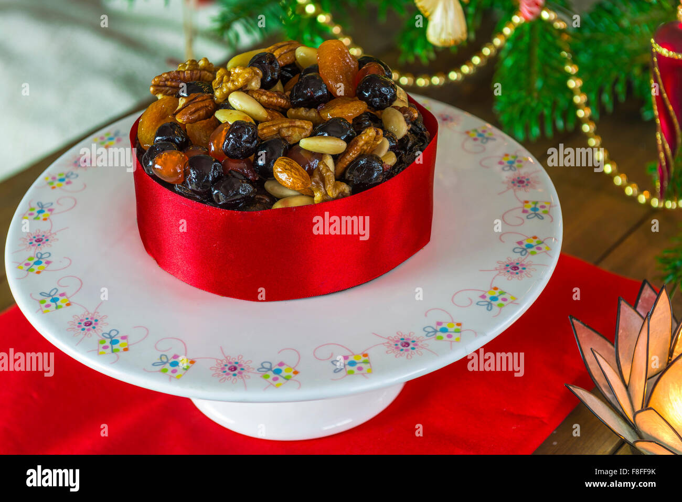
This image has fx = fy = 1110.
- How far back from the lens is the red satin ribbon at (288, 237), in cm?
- 57.7 cm
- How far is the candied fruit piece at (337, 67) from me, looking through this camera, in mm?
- 618 mm
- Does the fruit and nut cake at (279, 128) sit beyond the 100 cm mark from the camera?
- No
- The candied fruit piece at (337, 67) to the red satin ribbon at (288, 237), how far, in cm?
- 10.7 cm
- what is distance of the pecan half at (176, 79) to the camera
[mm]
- 637 mm
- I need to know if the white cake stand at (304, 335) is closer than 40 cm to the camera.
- No
